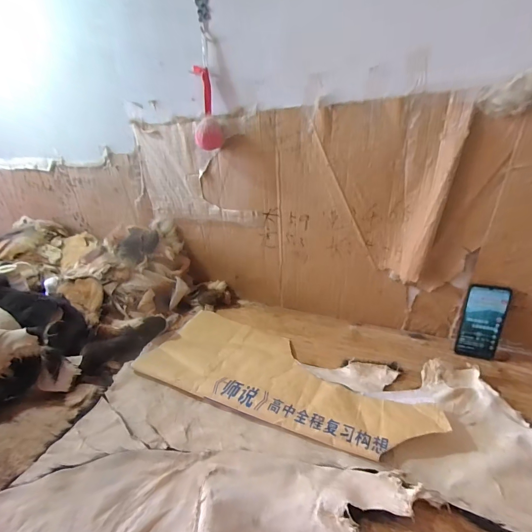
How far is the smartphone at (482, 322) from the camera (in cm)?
72.1
